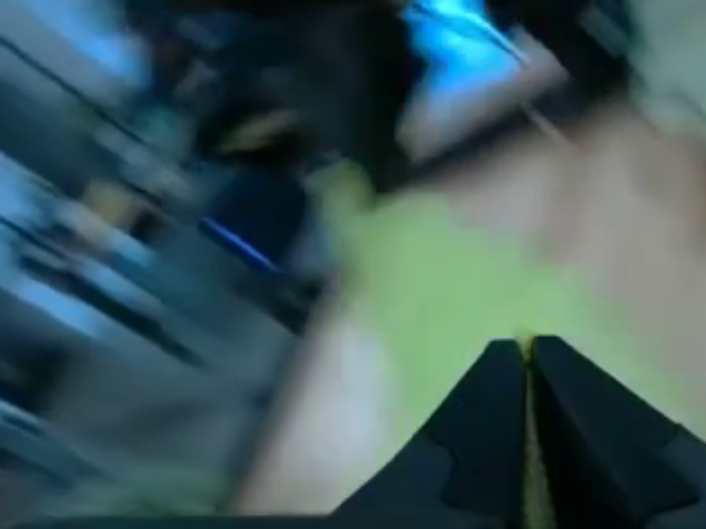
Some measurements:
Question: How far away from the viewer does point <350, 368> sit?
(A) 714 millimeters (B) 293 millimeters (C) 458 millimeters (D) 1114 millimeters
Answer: A

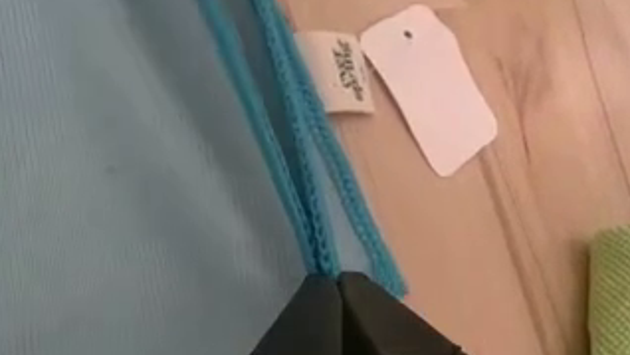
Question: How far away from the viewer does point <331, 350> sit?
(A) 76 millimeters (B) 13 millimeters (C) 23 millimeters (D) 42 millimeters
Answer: A

